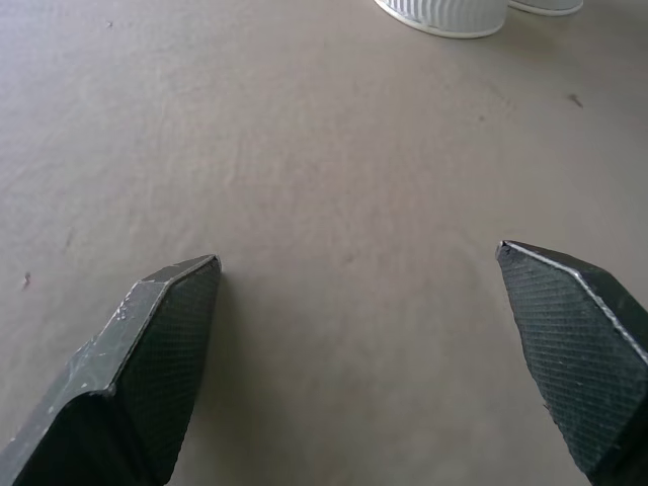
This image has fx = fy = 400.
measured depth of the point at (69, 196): 10.9 cm.
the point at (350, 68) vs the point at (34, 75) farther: The point at (350, 68).
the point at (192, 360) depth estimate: 8.3 cm.
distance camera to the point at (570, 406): 7.3 cm.
